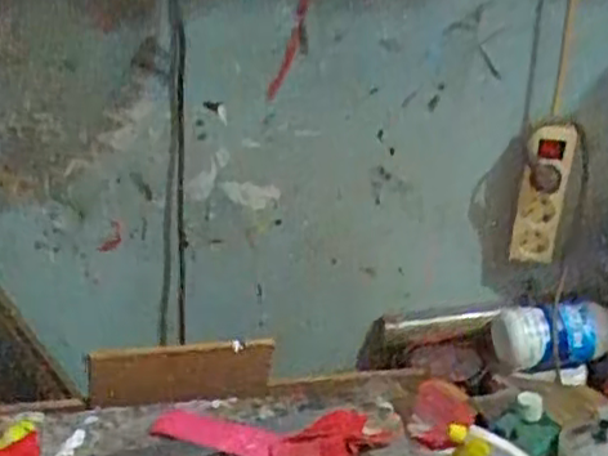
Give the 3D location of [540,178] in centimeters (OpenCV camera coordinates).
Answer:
(25.6, -5.4, 89.9)

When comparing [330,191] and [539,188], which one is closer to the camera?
[539,188]

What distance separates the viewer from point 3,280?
104.4cm

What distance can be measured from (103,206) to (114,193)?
0.02 m

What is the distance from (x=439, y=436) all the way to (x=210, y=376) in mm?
265

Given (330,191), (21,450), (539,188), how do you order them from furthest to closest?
(330,191) > (539,188) > (21,450)

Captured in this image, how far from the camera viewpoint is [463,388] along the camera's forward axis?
97.5 cm

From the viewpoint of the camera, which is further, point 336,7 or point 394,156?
point 394,156

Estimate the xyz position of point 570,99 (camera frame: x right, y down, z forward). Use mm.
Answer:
(278, -134, 867)

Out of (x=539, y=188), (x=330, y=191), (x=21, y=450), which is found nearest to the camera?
(x=21, y=450)

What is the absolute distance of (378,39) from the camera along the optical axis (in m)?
0.77

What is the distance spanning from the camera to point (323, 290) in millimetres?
1047

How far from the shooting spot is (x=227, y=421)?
70.1 centimetres

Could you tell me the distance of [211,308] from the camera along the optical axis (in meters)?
1.11

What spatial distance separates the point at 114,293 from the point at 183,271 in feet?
0.40

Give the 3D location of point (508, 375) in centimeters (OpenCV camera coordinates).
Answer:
(24.0, 17.3, 97.8)

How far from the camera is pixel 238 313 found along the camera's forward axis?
1118 millimetres

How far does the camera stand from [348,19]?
0.72 meters

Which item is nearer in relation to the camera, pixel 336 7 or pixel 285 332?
pixel 336 7

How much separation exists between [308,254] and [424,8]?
1.122ft

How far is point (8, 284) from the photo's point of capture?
3.433ft

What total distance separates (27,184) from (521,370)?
1.966ft

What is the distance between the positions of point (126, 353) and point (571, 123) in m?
0.51
